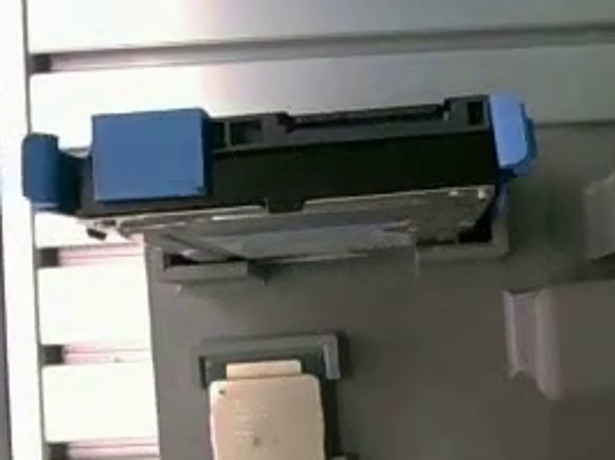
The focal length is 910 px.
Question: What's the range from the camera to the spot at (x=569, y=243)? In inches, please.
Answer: Maybe 14.0 inches.

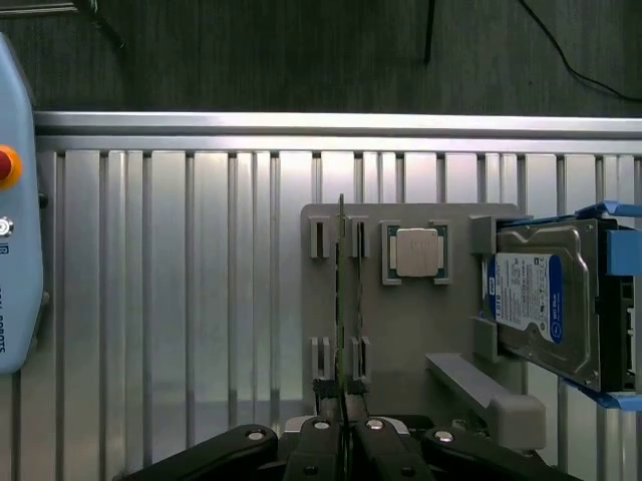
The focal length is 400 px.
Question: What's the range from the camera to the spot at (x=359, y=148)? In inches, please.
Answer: Maybe 14.8 inches.

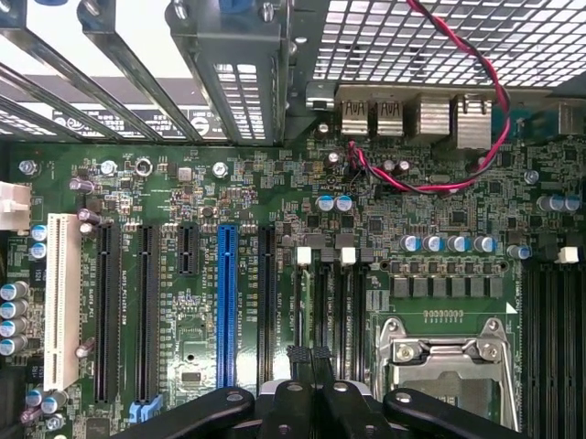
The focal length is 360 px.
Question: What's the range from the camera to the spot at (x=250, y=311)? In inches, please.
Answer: Maybe 7.6 inches.

